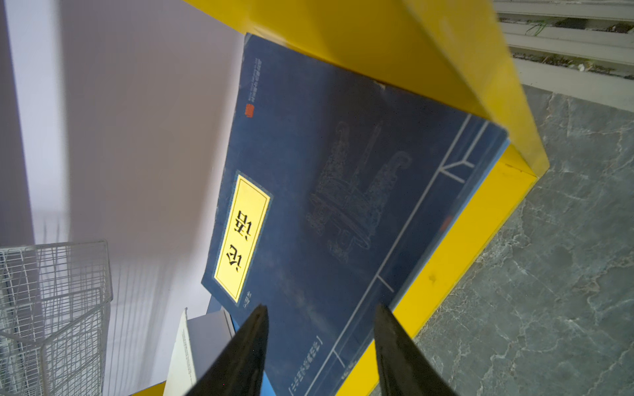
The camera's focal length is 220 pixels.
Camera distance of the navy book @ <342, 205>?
10.7 cm.

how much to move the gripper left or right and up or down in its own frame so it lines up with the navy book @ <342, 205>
Right by 1.2 cm / up by 3.3 cm.

